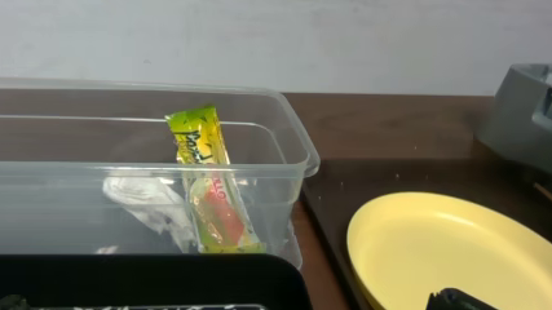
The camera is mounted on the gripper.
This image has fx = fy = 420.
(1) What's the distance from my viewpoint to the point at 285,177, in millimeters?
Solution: about 269 millimeters
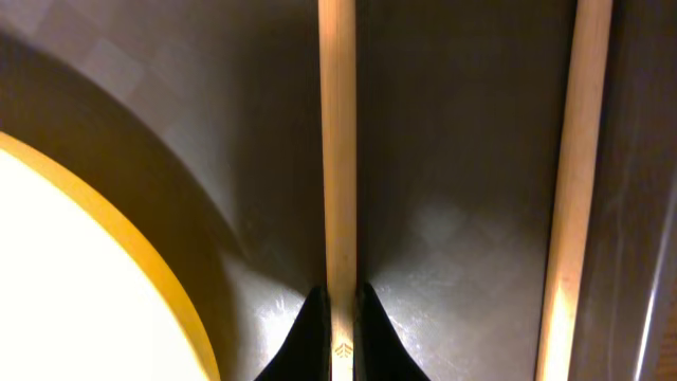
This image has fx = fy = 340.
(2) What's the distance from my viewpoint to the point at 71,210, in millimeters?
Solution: about 90 millimeters
